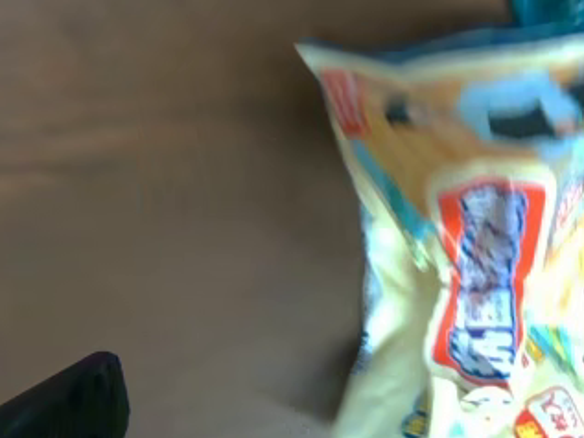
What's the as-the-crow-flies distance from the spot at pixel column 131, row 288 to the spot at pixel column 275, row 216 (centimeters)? Around 7.3 centimeters, point to point.
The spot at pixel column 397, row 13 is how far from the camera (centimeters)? Roughly 28.0 centimeters from the viewpoint.
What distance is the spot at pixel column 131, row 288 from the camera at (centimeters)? Roughly 28.7 centimeters from the viewpoint.
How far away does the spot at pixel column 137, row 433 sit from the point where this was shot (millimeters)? Roughly 278 millimeters.
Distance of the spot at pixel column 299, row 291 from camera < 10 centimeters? No.
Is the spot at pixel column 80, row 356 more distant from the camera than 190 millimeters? Yes.
